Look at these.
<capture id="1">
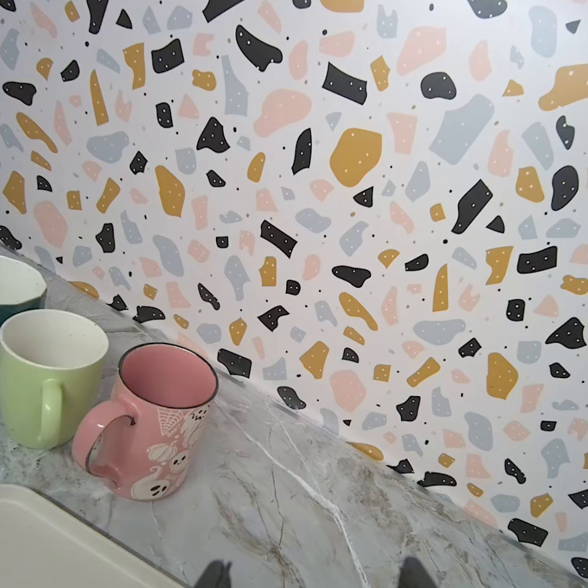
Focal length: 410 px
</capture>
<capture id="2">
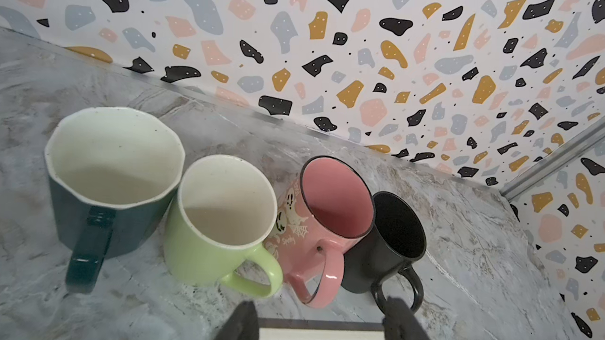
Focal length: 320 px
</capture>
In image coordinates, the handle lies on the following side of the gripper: left.
